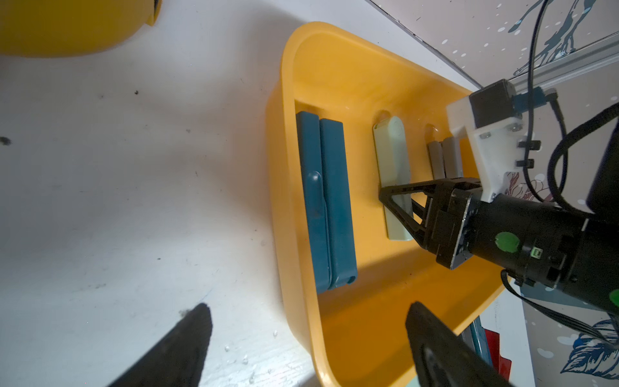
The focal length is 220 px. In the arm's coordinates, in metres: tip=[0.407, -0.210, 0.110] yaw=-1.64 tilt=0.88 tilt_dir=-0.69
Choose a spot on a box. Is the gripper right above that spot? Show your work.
Box: at (288, 140)
Spot straight below the gripper: (240, 280)
Offset right in the picture ≈ -0.001 m
Offset up in the picture ≈ 0.081 m
Picture right, in the arm's axes = (cos(yaw), sin(yaw)) = (cos(-1.64), sin(-1.64)) = (-0.069, -0.998)
Picture up, in the arm's axes = (-sin(yaw), cos(yaw)) = (0.998, -0.069)
Move = offset right * picture right + offset up * picture up = -0.001 * (-0.069, -0.998) + 0.081 * (0.998, -0.069) = (0.081, -0.005) m
Target = tip + move = (0.407, -0.210) + (0.081, -0.005) = (0.488, -0.215) m
Length of the move = sqrt(0.081^2 + (-0.005)^2) = 0.081 m
Lined up (within 0.02 m)? 0.081 >= 0.02, so no
